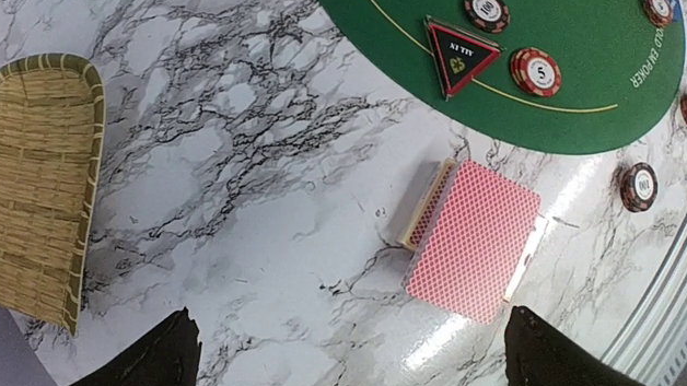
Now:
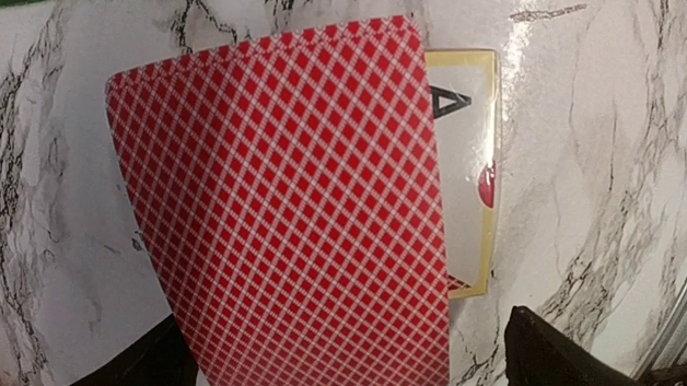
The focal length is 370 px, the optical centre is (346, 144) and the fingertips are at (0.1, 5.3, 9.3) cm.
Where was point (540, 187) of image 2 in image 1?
[534, 283]
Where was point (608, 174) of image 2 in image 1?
[560, 296]
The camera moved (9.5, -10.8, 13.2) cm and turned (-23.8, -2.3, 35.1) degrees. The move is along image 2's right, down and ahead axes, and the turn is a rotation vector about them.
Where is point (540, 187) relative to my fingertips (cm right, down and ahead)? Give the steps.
In image 1: (534, 283)
Lens distortion: large, but it mostly cancels out here
Corrected for the turn = (534, 283) rotated by (23.8, 2.3, -35.1) degrees = (553, -5)
Shift in y = -5 - 187 = -192 px
Pixels from centre = -5 - 144 = -149 px
Depth = (focal length × move down - pixels from centre × move ahead) / shift = (370 × (-10.8) - (-149) × 13.2) / (-192) = (-3996 - (-1966.8)) / (-192) = -2029.2 / (-192) = 10.6 cm
Right of the camera ≈ 6.2 cm
Down from the camera ≈ 1.4 cm
From the fingertips = (right, down, depth) - fingertips = (6.2, 1.4, 10.6) - (0.1, 5.3, 9.3) = (6.1, -3.9, 1.3) cm
Would the fingertips close on that exact spot? no
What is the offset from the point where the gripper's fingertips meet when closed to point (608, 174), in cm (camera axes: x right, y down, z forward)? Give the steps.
In image 1: (560, 296)
Lens distortion: large, but it mostly cancels out here
Corrected for the turn = (560, 296) rotated by (23.8, 2.3, -35.1) degrees = (582, -10)
Shift in y = -10 - 174 = -184 px
Pixels from centre = -10 - 144 = -154 px
Depth = (focal length × move down - pixels from centre × move ahead) / shift = (370 × (-10.8) - (-154) × 13.2) / (-184) = (-3996 - (-2032.8)) / (-184) = -1963.2 / (-184) = 10.7 cm
Right of the camera ≈ 9.2 cm
Down from the camera ≈ 1.1 cm
From the fingertips = (right, down, depth) - fingertips = (9.2, 1.1, 10.7) - (0.1, 5.3, 9.3) = (9.1, -4.2, 1.4) cm
Would the fingertips close on that exact spot? no
